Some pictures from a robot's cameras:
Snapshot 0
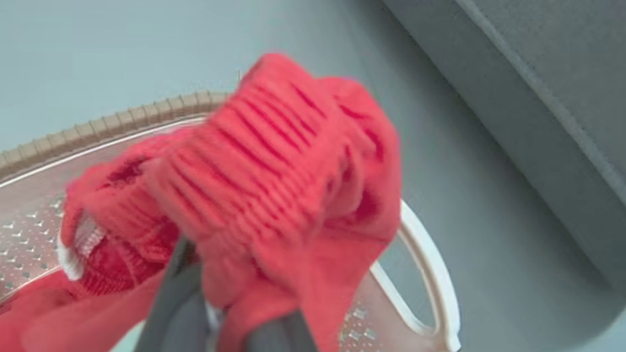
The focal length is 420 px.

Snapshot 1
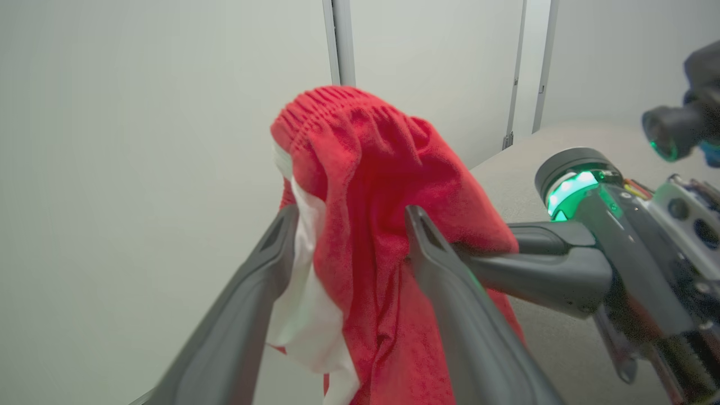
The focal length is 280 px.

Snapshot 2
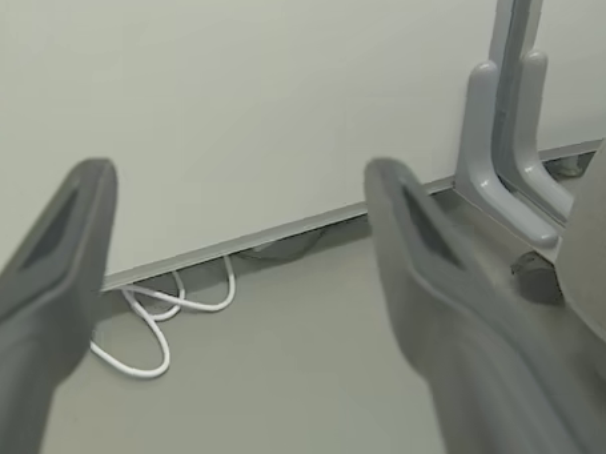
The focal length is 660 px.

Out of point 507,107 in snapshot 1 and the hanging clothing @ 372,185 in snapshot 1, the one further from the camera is point 507,107 in snapshot 1.
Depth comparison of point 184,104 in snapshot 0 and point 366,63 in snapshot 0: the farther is point 366,63 in snapshot 0.
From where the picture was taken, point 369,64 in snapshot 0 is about 482 millimeters away.
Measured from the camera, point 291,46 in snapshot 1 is 580 millimeters away.
